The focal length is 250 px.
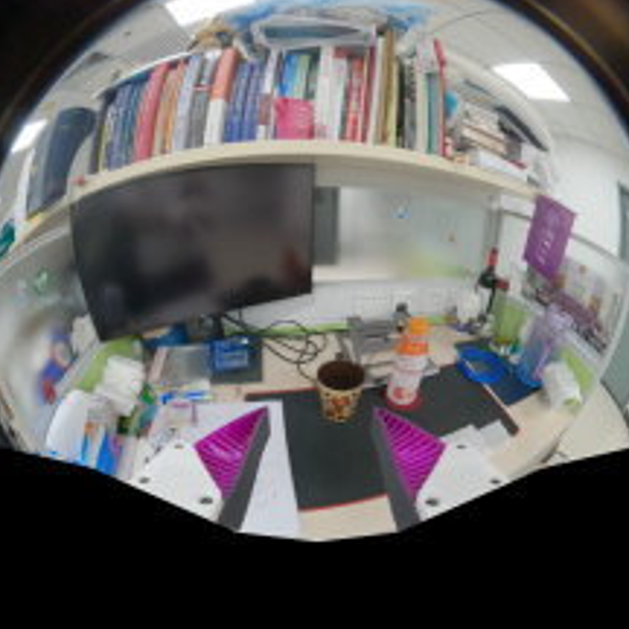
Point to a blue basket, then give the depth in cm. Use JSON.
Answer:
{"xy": [479, 368], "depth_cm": 59.3}

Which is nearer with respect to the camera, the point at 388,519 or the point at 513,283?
the point at 388,519

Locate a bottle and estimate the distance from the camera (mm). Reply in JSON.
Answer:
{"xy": [412, 359], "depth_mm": 449}

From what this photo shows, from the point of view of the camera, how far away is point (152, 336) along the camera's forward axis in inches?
22.76

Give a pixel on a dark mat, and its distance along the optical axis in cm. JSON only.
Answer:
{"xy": [336, 446], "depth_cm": 43.0}

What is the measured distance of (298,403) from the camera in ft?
1.73

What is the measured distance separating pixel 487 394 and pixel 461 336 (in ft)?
0.92

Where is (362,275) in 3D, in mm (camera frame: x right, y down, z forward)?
(140, -115, 731)

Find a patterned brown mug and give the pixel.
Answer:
(342, 388)

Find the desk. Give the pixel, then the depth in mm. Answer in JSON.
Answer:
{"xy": [281, 374], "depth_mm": 618}

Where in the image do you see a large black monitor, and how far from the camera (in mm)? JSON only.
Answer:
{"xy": [196, 243], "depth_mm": 471}

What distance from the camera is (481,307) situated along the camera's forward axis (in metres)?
0.71

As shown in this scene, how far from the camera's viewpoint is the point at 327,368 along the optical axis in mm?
491

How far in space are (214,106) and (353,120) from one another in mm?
252

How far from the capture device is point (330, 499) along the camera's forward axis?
1.089 feet

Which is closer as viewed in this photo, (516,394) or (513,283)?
(516,394)

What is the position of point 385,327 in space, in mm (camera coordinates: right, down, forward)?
(201, 37, 701)

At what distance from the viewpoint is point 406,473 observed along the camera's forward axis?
0.270ft

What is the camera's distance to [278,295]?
0.62 metres

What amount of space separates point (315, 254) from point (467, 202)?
20.47 inches

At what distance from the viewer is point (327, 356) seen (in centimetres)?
68.0

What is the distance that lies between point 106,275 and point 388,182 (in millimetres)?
723

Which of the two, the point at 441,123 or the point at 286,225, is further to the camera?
the point at 286,225
